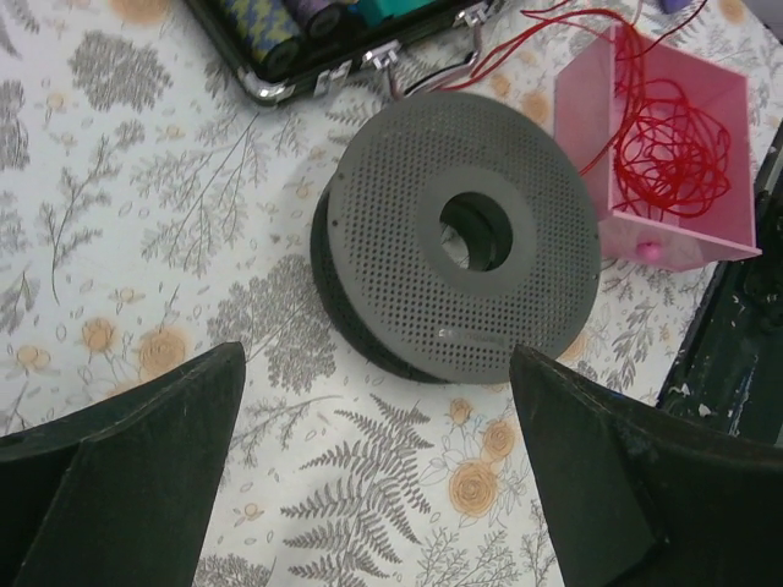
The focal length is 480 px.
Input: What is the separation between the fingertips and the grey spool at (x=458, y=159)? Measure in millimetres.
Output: 210 mm
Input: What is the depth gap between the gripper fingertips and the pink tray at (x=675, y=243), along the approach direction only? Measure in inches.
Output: 8 in
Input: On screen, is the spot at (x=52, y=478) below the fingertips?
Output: Yep
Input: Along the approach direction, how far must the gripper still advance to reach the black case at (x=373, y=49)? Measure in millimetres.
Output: 283 mm
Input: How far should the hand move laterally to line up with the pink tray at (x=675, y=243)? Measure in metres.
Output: 0.24 m right
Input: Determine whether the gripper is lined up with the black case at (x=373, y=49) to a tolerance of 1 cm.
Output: Nope
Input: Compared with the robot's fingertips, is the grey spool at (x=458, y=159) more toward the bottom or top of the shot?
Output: Top
